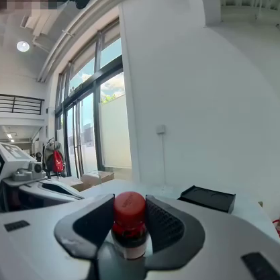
Of the small bottle at (129,221) and the spot at pixel (42,156), the one sitting further away is the spot at pixel (42,156).
The depth of the spot at pixel (52,164) is 2.23 m.
The Euclidean distance from the spot at pixel (141,141) to the small bottle at (129,221) measures 1.06 m.
The distance of the spot at pixel (42,156) from the spot at pixel (200,139) is about 3.98 m.
From where the picture was taken, the spot at pixel (112,60) is about 1.71 m away.
As far as I can tell, the spot at pixel (141,141) is 1.13 m from the camera.
